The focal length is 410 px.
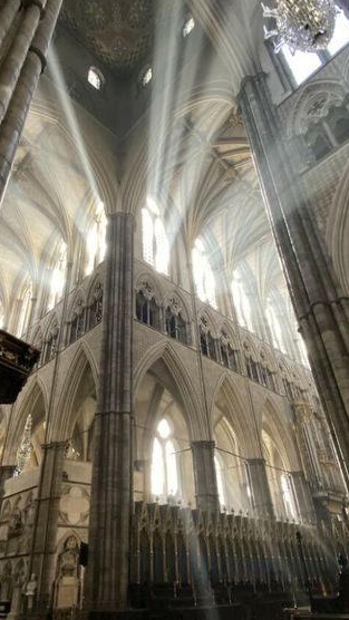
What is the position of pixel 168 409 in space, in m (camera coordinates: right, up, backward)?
(-0.31, -5.29, -21.11)

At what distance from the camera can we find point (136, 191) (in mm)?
18588

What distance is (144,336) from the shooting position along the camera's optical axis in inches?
599

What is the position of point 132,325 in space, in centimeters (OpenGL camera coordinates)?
(-153, -58, -1451)

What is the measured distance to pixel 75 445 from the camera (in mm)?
19861

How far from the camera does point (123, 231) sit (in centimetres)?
1680

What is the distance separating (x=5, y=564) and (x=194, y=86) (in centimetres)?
2043

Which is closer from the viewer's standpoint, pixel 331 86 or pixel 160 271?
pixel 331 86

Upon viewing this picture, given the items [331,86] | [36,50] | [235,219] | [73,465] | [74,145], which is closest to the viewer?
[36,50]

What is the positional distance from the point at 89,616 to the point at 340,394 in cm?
806

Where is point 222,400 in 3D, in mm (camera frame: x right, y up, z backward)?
(2346, -4556, -20087)

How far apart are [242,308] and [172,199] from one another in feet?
25.9

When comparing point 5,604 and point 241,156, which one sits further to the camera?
point 241,156

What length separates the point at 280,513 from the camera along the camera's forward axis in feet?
65.9

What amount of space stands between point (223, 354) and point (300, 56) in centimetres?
1195

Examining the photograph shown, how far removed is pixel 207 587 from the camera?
1033 cm

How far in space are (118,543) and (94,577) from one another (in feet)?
3.29

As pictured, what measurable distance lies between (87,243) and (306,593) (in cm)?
1677

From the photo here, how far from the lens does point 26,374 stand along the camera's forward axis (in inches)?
240

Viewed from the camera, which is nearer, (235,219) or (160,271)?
(160,271)

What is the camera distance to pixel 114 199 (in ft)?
59.9

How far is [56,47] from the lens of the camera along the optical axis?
18.7 meters

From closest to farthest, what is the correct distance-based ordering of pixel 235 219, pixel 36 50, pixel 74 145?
pixel 36 50 → pixel 74 145 → pixel 235 219
